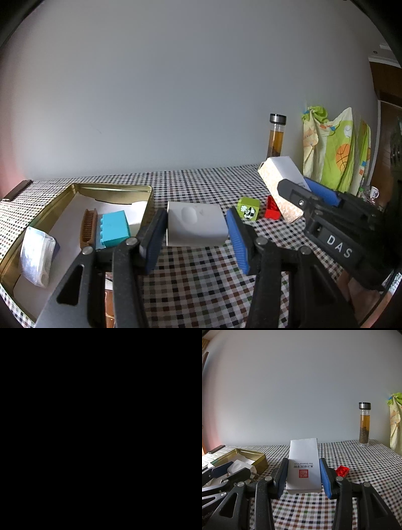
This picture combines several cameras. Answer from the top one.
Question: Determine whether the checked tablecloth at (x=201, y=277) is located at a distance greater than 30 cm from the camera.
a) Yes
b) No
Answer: b

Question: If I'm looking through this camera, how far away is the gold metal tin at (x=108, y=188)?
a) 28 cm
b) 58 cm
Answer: a

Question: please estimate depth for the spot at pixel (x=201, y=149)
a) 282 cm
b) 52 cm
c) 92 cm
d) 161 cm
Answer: b

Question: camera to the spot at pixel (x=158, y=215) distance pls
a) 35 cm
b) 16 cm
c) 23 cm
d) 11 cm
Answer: d

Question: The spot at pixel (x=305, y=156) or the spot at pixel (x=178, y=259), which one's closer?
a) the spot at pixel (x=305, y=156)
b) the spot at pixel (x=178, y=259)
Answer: b

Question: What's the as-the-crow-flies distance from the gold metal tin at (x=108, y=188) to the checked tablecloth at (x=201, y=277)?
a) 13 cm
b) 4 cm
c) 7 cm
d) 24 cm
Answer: d

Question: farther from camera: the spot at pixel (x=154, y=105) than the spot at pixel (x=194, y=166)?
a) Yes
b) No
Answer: b

